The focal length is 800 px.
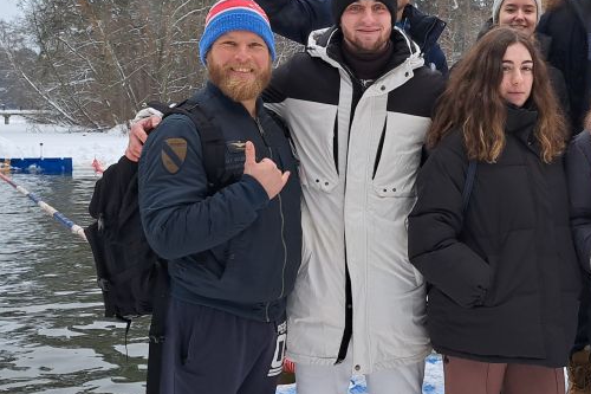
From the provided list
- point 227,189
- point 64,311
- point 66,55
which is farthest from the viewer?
point 66,55

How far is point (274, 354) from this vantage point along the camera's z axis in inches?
119

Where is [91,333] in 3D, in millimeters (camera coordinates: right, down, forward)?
(-1919, 1302, 7951)

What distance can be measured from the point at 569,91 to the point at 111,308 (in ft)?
7.99

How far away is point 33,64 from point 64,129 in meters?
4.14

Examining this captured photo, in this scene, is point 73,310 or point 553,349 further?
point 73,310

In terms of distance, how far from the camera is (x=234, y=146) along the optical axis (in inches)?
109

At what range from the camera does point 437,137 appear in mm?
3000

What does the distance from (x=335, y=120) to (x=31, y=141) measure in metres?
39.2

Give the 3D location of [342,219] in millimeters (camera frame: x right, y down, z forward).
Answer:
(181, 85, 3036)

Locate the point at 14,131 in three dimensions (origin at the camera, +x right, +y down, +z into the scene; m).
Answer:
(-16.75, -3.91, 51.22)

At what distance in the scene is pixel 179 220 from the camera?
103 inches

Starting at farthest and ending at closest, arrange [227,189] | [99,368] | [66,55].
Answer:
[66,55] → [99,368] → [227,189]

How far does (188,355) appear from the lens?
2758 millimetres

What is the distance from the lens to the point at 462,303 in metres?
2.77

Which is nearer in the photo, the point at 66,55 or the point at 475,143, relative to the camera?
the point at 475,143

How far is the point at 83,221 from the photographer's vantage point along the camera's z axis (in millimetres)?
15350

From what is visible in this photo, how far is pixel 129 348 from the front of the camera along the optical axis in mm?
7555

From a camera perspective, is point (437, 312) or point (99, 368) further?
point (99, 368)

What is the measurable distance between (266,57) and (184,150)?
19.7 inches

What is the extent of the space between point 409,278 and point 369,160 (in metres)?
0.48

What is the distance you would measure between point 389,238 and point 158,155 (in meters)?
0.89

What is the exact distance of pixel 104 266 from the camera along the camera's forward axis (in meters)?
3.01
